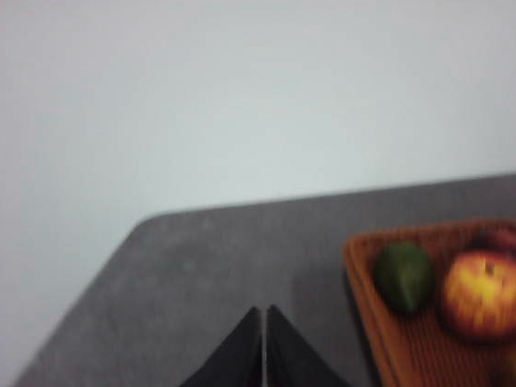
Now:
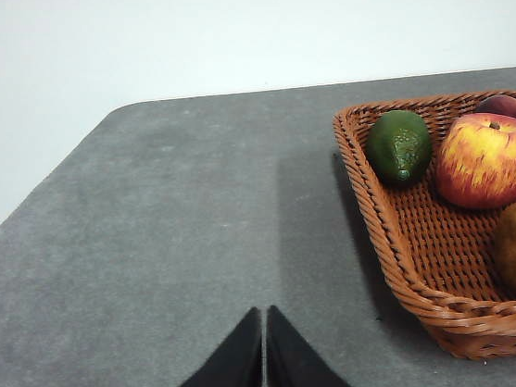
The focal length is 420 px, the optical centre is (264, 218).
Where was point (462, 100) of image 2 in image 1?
[460, 231]
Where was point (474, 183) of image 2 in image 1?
[476, 322]
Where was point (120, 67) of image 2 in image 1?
[147, 184]
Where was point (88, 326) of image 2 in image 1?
out of view
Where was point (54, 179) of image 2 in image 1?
[85, 300]
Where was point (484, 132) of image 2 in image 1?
[481, 275]
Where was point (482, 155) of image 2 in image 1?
[480, 296]
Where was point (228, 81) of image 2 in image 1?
[244, 194]
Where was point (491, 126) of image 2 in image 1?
[486, 269]
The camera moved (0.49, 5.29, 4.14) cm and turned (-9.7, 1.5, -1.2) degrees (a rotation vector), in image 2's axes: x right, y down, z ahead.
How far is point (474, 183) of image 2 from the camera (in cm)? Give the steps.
In image 1: (476, 322)
Lens distortion: small
With the camera's turn undone = (476, 322) rotated by (9.7, -1.5, 1.2) degrees = (455, 252)
Parallax in y = 252 − 183 = 69 px
Pixels from centre = 252 − 218 = 34 px
Depth = (focal length × move down − pixels from centre × move ahead) ÷ parallax = (420 × 5.29 − 34 × 4.14) ÷ 69 = (2221.8 − 140.76) ÷ 69 = 2081.04 ÷ 69 = 30.2 cm
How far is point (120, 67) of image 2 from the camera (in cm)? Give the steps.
In image 1: (147, 184)
Lens distortion: small
With the camera's turn undone = (147, 184) rotated by (9.7, -1.5, 1.2) degrees = (133, 107)
Parallax in y = 107 − 67 = 40 px
Pixels from centre = 107 − 218 = -111 px
Depth = (focal length × move down − pixels from centre × move ahead) ÷ parallax = (420 × 5.29 − (-111) × 4.14) ÷ 40 = (2221.8 − (-459.54)) ÷ 40 = 2681.34 ÷ 40 = 67.0 cm
